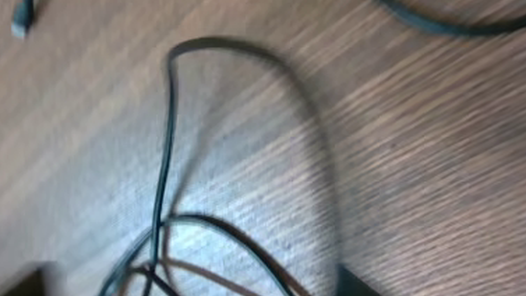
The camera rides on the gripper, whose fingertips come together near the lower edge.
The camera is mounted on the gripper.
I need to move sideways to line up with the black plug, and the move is 9.9 cm left.
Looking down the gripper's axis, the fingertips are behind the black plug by 18.2 cm.
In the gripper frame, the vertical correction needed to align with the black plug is 1.7 cm up.
